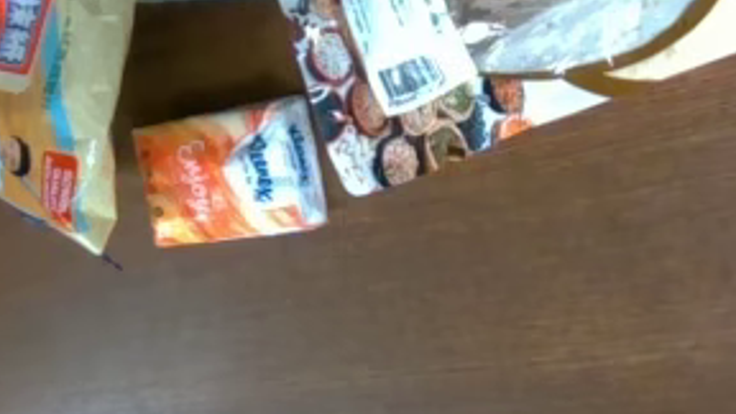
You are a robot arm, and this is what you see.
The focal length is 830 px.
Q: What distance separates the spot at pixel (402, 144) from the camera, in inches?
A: About 12.3 inches.
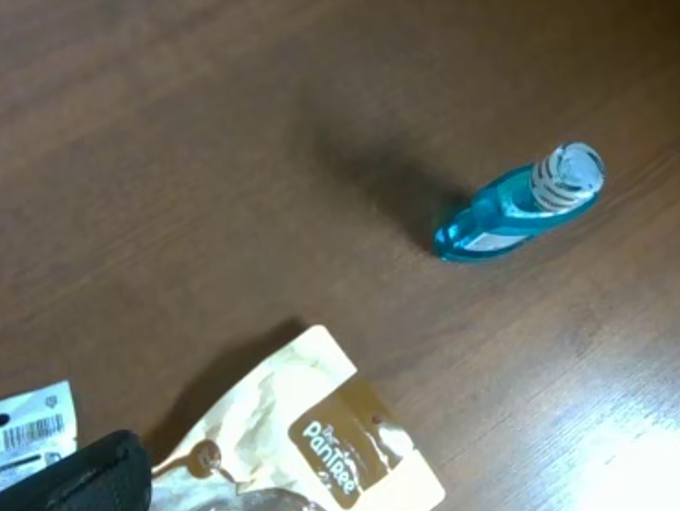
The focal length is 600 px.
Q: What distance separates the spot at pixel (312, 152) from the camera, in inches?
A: About 18.7 inches.
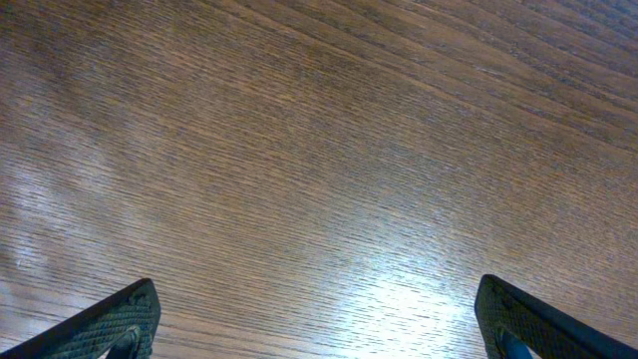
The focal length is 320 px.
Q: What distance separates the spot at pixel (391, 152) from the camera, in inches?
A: About 5.3 inches.
